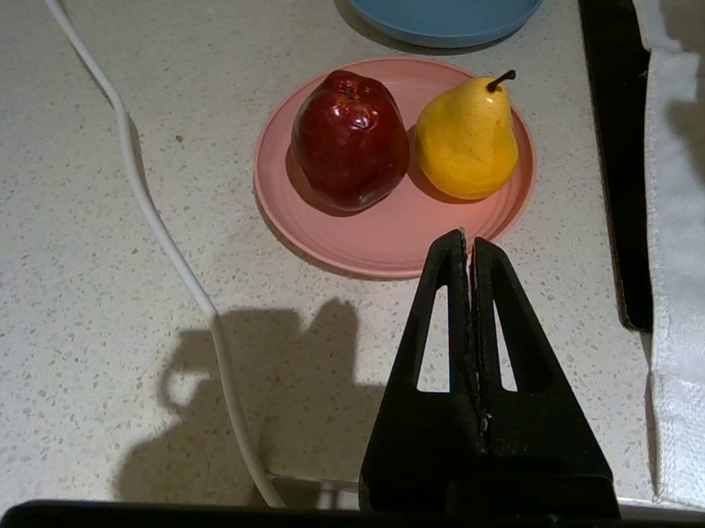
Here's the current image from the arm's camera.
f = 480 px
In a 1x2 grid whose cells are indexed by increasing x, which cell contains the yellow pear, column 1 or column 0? column 1
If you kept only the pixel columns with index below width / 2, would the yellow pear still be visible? no
